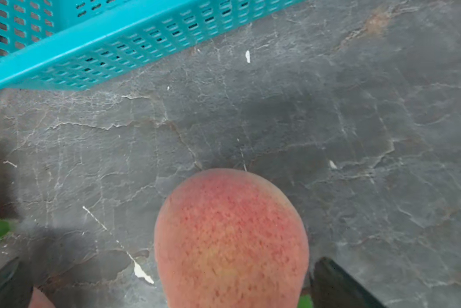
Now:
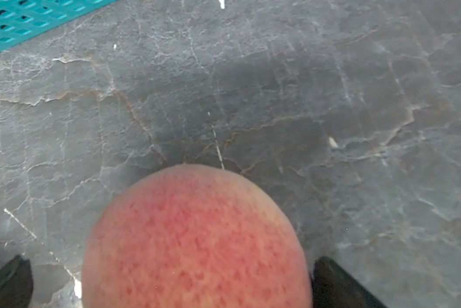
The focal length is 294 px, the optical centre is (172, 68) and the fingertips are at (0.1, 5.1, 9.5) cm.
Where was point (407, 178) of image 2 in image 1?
[390, 193]
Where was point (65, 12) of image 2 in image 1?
[135, 63]
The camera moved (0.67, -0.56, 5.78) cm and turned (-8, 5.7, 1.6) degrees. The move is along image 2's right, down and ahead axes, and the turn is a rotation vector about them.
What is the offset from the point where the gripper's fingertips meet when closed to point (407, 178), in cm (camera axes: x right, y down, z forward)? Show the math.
Match in image 1: (390, 193)
Lens distortion: small
Corrected for the turn = (390, 193) rotated by (8, -5.7, -1.6) degrees = (342, 136)
Parallax in x = 342 - 407 = -65 px
Pixels from centre = 342 - 172 = 170 px
Depth = (focal length × move right - pixels from centre × move ahead) / parallax = (294 × 0.67 - 170 × 5.78) / (-65) = (196.98 - 982.6) / (-65) = -785.62 / (-65) = 12.1 cm
Right of the camera ≈ 9.7 cm
Down from the camera ≈ 4.2 cm
From the fingertips = (right, down, depth) - fingertips = (9.7, 4.2, 12.1) - (0.1, 5.1, 9.5) = (9.6, -0.9, 2.6) cm
Between the fingers? no
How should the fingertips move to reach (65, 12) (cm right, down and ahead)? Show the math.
Match in image 1: (135, 63)
Lens distortion: small
Corrected for the turn = (135, 63) rotated by (8, -5.7, -1.6) degrees = (103, 23)
Parallax in x = 103 - 65 = 38 px
Pixels from centre = 103 - 172 = -69 px
Depth = (focal length × move right - pixels from centre × move ahead) / parallax = (294 × 0.67 - (-69) × 5.78) / 38 = (196.98 - (-398.82)) / 38 = 595.8 / 38 = 15.7 cm
Right of the camera ≈ -5.7 cm
Down from the camera ≈ -2.8 cm
From the fingertips = (right, down, depth) - fingertips = (-5.7, -2.8, 15.7) - (0.1, 5.1, 9.5) = (-5.8, -7.9, 6.2) cm
Between the fingers? no
